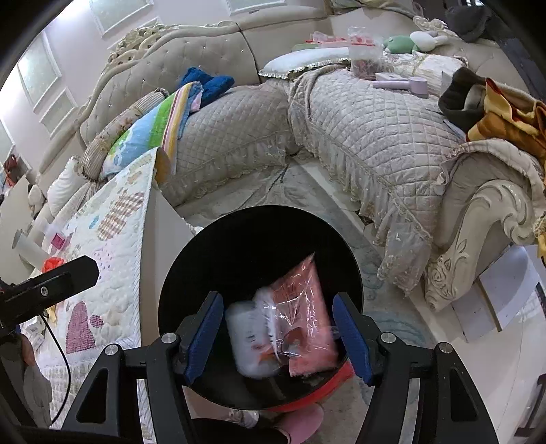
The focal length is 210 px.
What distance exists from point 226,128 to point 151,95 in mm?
594

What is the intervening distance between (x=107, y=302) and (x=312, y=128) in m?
0.913

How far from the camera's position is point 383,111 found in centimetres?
43.7

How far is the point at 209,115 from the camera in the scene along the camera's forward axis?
84.7cm

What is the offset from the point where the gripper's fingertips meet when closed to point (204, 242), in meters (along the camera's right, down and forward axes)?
(-0.082, -0.037, 0.106)

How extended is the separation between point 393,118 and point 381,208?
26.2 centimetres

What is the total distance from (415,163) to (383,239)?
0.860 ft

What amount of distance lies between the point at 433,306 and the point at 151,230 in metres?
0.726

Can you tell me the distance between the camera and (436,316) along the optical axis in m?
0.477

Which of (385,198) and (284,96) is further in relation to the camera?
(284,96)

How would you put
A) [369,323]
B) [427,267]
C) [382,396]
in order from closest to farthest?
1. [382,396]
2. [369,323]
3. [427,267]

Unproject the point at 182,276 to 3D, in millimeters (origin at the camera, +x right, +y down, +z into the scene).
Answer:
(-106, 38, 223)

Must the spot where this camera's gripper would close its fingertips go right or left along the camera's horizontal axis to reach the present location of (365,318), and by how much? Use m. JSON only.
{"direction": "right", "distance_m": 0.041}

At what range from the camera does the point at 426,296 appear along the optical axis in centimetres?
50.3

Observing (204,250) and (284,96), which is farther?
(284,96)

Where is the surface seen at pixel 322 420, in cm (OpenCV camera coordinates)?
(13.2, 48.4, 41.3)

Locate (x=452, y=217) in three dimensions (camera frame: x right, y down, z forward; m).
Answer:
(0.382, -0.055, 0.330)

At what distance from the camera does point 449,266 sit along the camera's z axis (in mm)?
363

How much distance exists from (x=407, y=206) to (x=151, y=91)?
156.1 cm

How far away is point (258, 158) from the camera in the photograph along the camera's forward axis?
1023 mm

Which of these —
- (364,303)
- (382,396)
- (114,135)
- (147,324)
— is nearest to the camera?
(382,396)

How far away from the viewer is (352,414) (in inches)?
15.90

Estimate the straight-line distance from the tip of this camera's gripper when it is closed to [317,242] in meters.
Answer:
0.101

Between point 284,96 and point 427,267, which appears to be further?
point 284,96

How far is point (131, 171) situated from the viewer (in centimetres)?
42.0

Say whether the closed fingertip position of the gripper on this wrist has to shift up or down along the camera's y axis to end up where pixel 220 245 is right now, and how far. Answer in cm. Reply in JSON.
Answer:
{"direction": "up", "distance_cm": 3.4}

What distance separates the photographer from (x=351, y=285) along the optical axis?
6.69 inches
